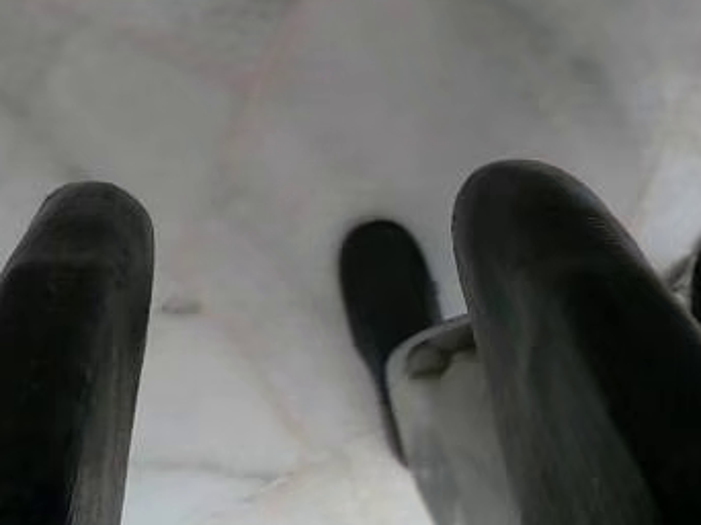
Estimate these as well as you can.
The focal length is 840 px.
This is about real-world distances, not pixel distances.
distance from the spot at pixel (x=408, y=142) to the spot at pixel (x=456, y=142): 0.037 metres
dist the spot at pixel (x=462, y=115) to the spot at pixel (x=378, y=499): 0.306 metres
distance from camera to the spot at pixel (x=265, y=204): 0.653 metres
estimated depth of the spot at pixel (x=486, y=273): 0.095 metres
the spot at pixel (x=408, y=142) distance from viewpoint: 0.656 metres
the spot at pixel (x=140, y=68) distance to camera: 0.635 metres
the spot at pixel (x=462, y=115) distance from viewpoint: 0.658 metres
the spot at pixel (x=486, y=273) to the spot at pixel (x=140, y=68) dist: 0.590 metres
